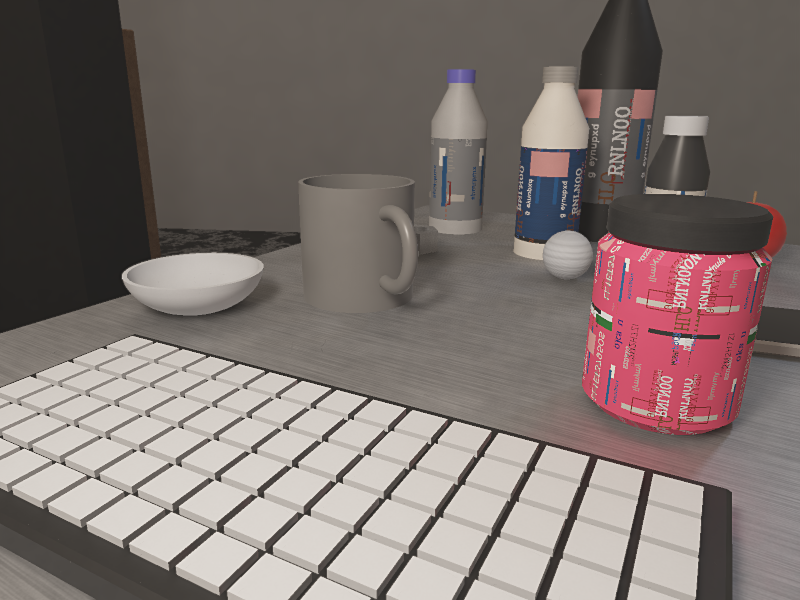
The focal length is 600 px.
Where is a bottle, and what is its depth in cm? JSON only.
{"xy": [458, 158], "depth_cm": 62.9}
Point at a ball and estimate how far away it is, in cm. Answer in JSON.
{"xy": [567, 255], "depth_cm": 47.4}
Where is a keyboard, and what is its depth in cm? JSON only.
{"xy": [325, 494], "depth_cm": 20.4}
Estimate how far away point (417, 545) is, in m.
0.181
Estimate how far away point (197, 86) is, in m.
3.671
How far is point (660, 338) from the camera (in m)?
0.252
